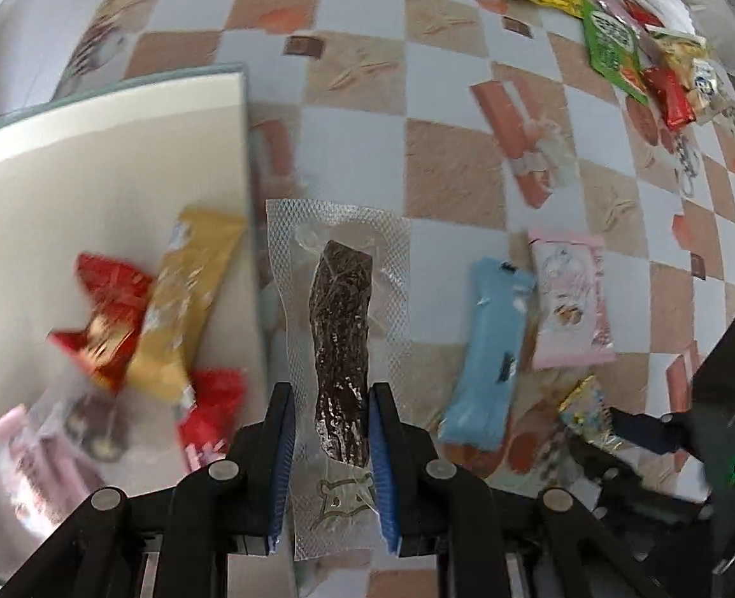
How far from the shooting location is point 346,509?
0.13 metres

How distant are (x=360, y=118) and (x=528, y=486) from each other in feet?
0.80

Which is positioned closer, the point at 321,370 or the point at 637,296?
the point at 321,370

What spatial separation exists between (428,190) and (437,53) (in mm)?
112

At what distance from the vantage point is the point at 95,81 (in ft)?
0.63

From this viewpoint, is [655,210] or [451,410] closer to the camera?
[451,410]

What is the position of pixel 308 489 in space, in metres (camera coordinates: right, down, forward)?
(-0.020, 0.070, 0.131)

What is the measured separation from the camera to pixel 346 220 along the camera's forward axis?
0.12m

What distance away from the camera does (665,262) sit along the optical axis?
24.2cm

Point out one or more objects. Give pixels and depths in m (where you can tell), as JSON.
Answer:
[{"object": "gold wrapper", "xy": [187, 303], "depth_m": 0.167}, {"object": "checkered tablecloth", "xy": [372, 9], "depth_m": 0.232}, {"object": "shallow cream tray", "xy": [98, 182], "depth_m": 0.182}, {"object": "clear vacuum pouch", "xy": [343, 347]}]

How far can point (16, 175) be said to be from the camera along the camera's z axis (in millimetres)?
171

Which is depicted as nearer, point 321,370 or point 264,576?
point 321,370

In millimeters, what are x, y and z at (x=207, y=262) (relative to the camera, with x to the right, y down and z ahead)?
(-76, -18, 176)

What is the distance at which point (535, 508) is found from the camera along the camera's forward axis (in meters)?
0.07

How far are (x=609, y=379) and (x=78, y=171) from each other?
1.189 feet

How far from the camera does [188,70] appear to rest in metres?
0.17

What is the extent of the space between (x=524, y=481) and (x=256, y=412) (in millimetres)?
161

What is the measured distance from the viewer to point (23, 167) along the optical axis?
0.566ft
